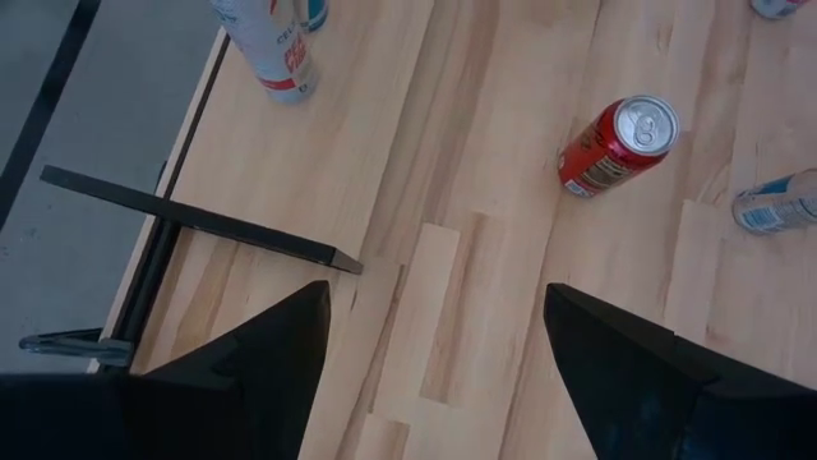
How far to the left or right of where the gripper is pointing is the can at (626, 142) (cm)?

right by 16.7

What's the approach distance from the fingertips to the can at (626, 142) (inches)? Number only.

9.8

